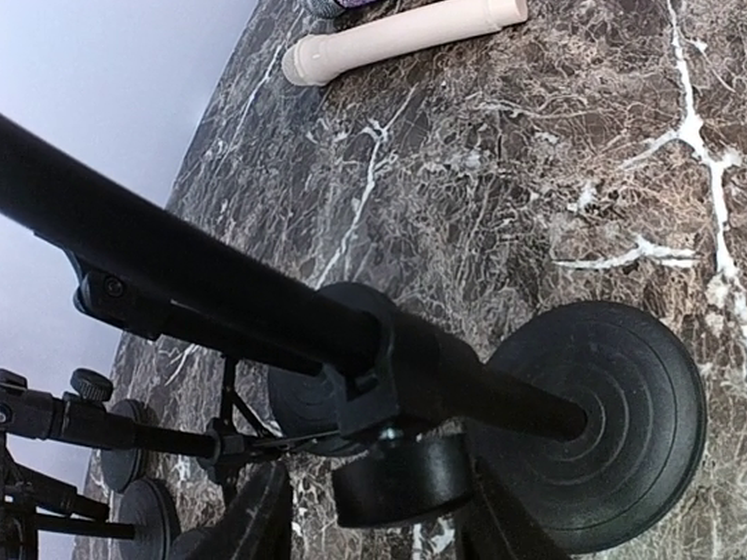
From this camera angle, which side of the cream microphone near (315, 60) should you search to find the base disc near (601, 487): right or left?
Answer:
Right.
If a sheet were pulled sideways across the picture so it covered the cream microphone near (315, 60) before the base disc near (601, 487), which side would it come from, right or left?
Answer:
Left.
In a y-up frame laid over the photo, is the y component of the offset vector from the cream microphone near (315, 60) toward the base disc near (601, 487) positive or negative?
Answer:
Negative.
Which would a lidar pulse from the camera bounce back from sooner: the base disc near (601, 487) or the cream microphone near (315, 60)?
Answer:
The base disc.
